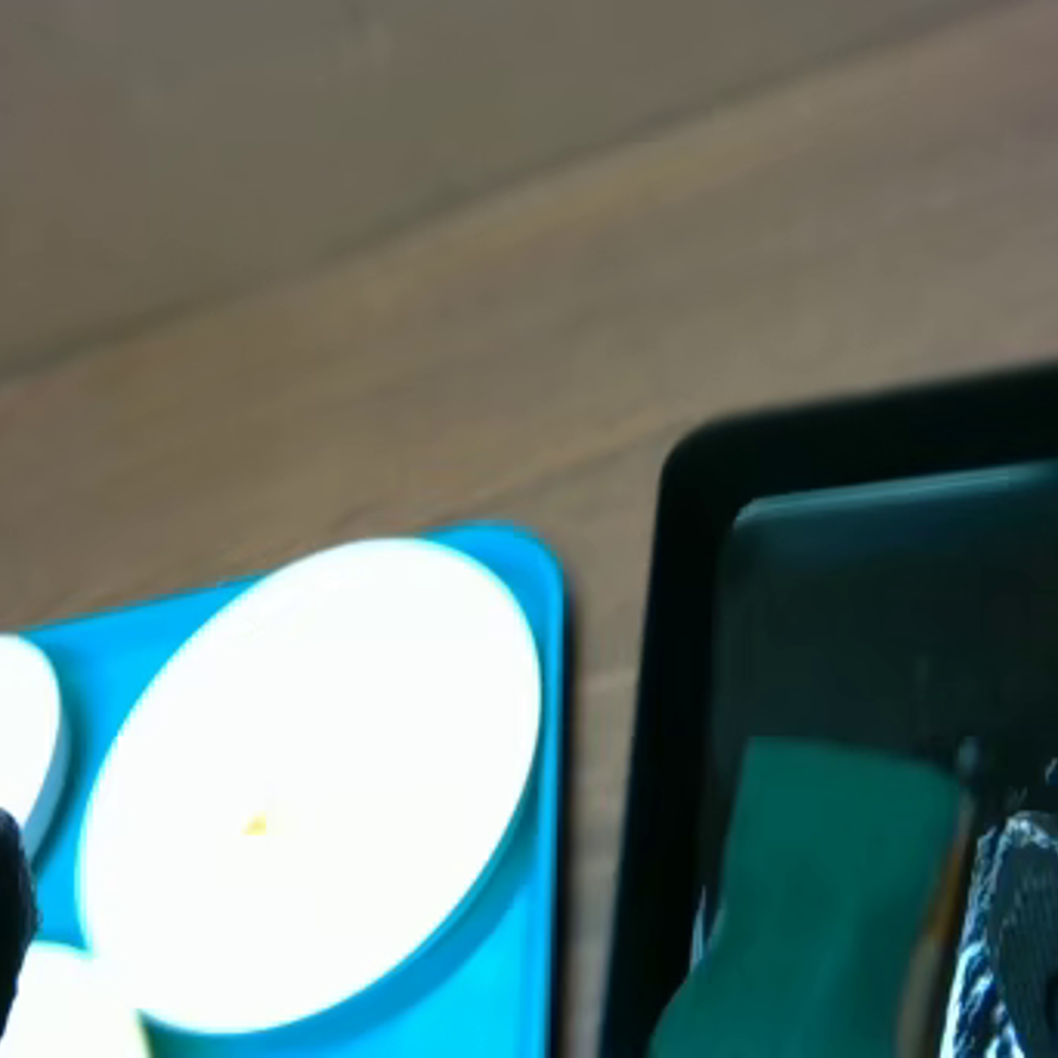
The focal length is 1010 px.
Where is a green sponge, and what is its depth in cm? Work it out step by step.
Location: (846, 836)
Endpoints: (722, 895), (945, 943)
Apparent size = sqrt((945 - 722)**2 + (943 - 895)**2) = 228 px
Real size ~ 5.3 cm
Depth = focal length * real size / apparent size = 1010 * 5.3 / 228 = 23.5 cm
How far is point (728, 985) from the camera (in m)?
0.24
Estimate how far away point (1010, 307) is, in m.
0.39
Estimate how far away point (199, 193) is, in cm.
64.1
